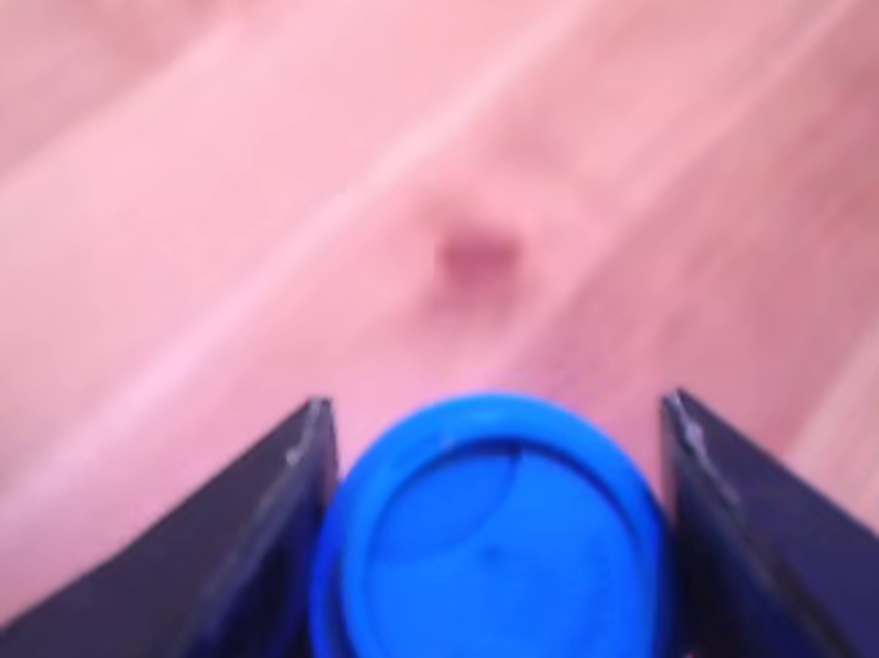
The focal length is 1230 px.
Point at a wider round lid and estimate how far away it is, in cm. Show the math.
Pixel: (492, 574)
Endpoints: (315, 597), (670, 597)
Size in the image = 670 - 315 = 355 px
Real size ≈ 3.2 cm
Depth = focal length * real size / size in the image = 1230 * 3.2 / 355 = 11.1 cm
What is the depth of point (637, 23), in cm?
27.7
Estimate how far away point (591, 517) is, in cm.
11.6
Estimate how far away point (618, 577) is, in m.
0.11
